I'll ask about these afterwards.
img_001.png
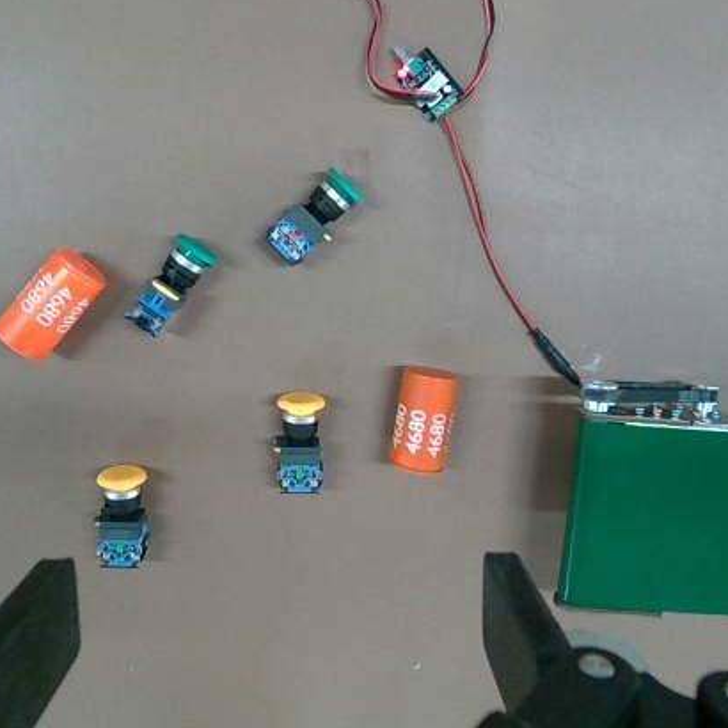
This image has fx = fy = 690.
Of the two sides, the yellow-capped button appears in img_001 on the left.
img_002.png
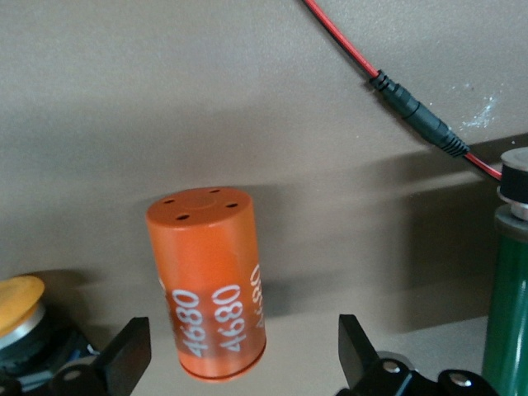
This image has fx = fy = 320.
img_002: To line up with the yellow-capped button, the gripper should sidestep left.
